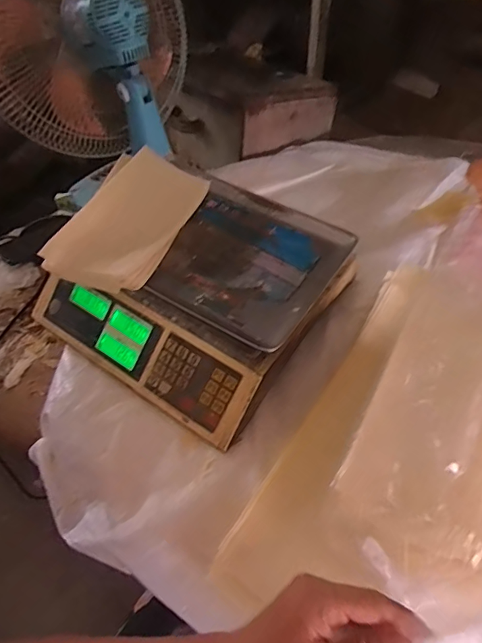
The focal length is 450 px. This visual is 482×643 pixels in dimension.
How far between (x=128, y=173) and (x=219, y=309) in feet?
0.762

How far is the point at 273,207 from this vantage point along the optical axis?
645 mm

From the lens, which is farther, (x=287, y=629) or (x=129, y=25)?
(x=129, y=25)

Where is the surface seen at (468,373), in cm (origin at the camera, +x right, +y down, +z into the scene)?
(19.3, 4.4, 37.9)

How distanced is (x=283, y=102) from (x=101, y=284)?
0.612 meters

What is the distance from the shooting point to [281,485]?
0.461m

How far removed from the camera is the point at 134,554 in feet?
1.439

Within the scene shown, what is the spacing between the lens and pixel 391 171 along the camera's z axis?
832mm

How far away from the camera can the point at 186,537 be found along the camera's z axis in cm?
44.1

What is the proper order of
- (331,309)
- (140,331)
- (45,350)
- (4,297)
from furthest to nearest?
(4,297) > (45,350) > (331,309) > (140,331)

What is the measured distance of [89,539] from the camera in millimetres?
468

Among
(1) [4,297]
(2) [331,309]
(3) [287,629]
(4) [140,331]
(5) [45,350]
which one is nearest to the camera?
(3) [287,629]

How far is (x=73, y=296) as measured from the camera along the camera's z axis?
1.920ft

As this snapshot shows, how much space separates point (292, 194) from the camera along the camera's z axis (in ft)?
2.645

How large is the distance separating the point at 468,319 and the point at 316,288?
0.179 metres

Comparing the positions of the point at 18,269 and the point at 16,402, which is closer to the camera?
the point at 16,402

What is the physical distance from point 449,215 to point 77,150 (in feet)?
2.226

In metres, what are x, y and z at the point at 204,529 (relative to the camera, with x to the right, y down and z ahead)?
(-0.036, 0.206, 0.443)

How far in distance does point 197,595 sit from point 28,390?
39.5cm

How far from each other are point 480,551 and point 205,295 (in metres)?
0.361

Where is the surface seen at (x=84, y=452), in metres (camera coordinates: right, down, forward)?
(-0.181, 0.151, 0.518)

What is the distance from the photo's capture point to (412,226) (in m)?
0.716

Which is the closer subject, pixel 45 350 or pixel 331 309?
pixel 331 309
